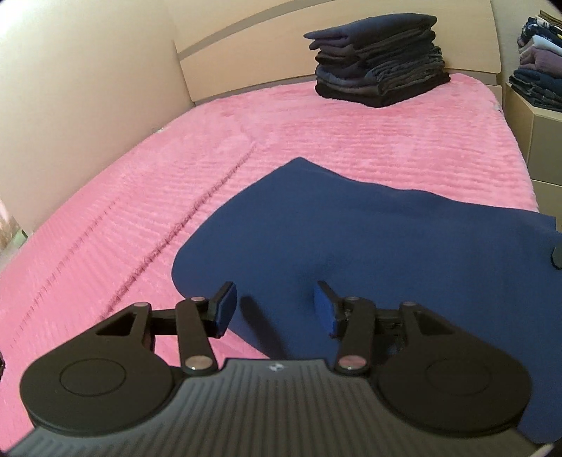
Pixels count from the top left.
The depth of the point at <292, 37> is eighty-three centimetres.
Seen from the camera, the point at <324, 95> lies further off than the point at <66, 296> by about thirty-one centimetres.
The point at <203, 185> lies at a distance from the point at <66, 296> of about thirty-three centimetres.
Measured from the camera, the farther of the point at <203, 185> and the point at <325, 119> is the point at <325, 119>.
Along the optical axis, the point at <270, 165> is offset behind the point at <217, 321> by thirty-two centimetres.
Going straight from the point at <292, 37> to the point at <325, 119> covers sixty-one centimetres.
